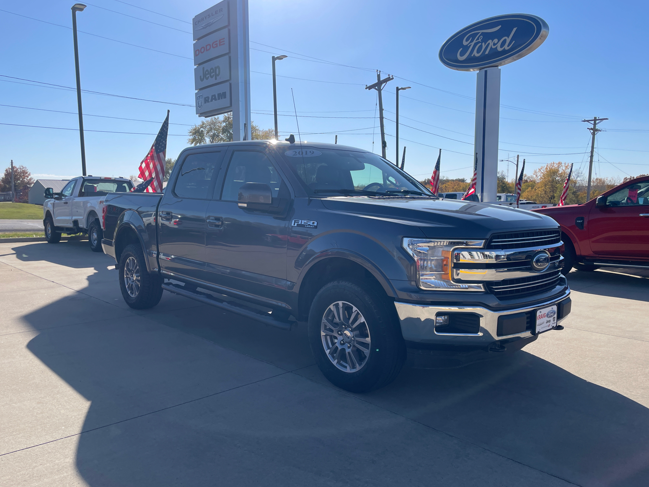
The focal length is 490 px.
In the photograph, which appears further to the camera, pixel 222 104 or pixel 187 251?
pixel 222 104

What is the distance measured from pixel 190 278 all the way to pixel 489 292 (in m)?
3.35

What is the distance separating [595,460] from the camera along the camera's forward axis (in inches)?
111

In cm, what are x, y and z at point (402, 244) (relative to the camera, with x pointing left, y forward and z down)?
(-54, 341, 0)

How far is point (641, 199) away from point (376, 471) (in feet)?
24.7

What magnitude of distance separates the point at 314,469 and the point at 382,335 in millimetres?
1077

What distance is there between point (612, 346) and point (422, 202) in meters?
2.64

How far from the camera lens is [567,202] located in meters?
61.8

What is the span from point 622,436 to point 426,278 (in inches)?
62.2

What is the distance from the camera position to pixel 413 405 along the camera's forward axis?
3.58m

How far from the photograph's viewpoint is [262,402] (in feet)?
11.8

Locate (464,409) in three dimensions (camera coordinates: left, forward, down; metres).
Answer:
(-1.01, 3.52, 1.20)

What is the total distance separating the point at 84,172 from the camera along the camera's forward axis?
67.9ft

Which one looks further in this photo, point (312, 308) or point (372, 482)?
point (312, 308)

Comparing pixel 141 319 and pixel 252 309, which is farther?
pixel 141 319

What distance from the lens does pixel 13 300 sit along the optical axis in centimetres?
695

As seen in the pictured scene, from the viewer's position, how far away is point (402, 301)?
3.39 meters

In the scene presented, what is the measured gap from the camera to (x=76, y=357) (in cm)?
457

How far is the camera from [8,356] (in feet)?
15.0

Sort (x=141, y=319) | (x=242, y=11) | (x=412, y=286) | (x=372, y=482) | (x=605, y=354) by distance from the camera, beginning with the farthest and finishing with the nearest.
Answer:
(x=242, y=11) → (x=141, y=319) → (x=605, y=354) → (x=412, y=286) → (x=372, y=482)

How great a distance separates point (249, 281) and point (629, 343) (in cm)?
392

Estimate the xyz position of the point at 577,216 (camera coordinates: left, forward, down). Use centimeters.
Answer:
(-450, 868, -47)

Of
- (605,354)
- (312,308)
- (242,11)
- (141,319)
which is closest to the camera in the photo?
(312,308)
